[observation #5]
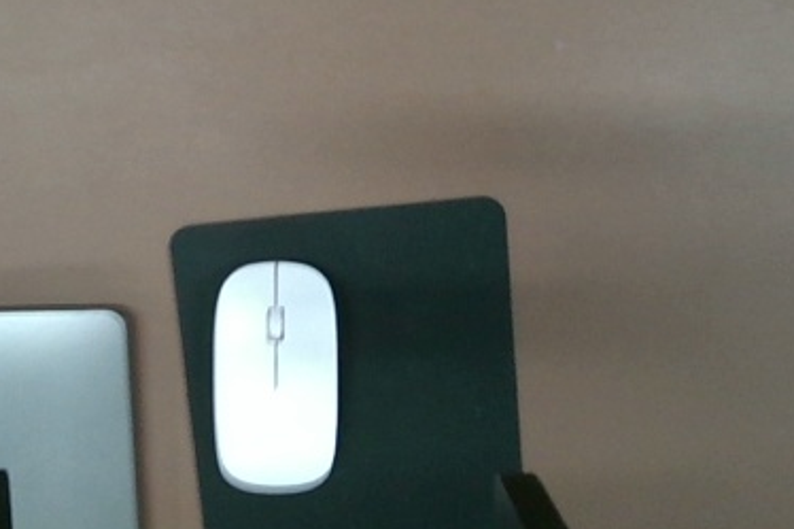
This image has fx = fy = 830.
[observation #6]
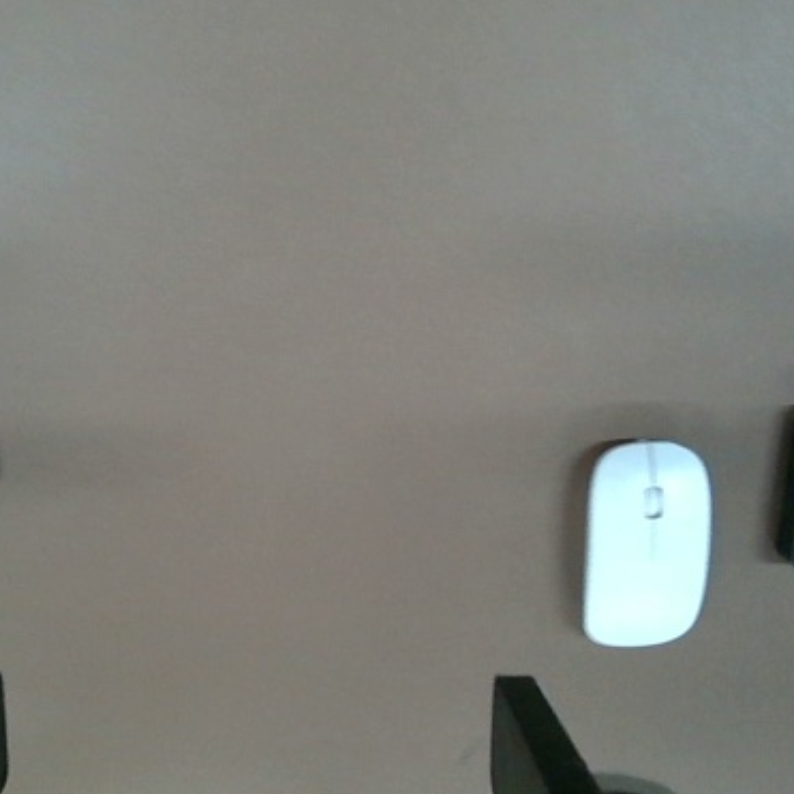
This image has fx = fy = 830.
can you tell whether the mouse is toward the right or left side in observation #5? Left
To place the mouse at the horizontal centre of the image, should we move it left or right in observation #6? Left
